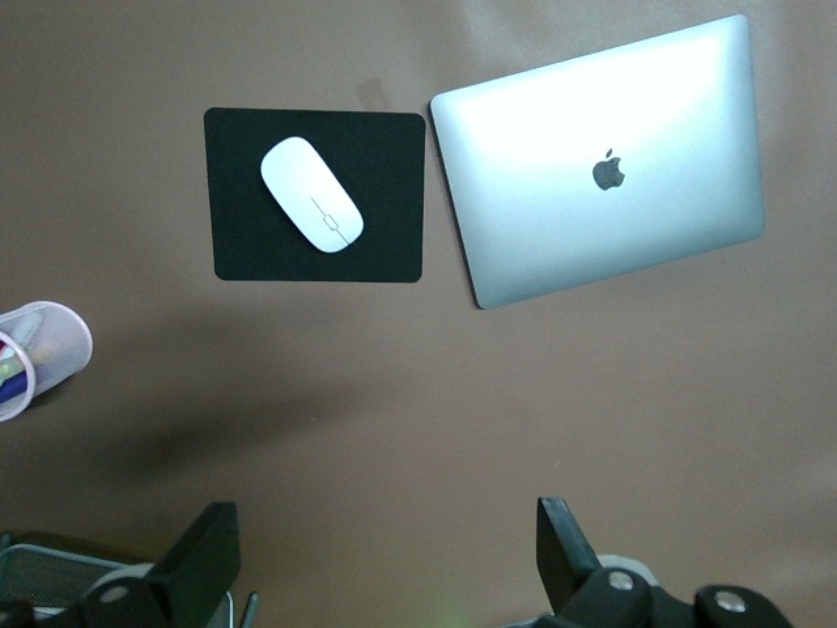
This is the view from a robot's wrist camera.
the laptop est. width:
208 millimeters.
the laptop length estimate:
303 millimeters.
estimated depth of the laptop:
487 millimeters.
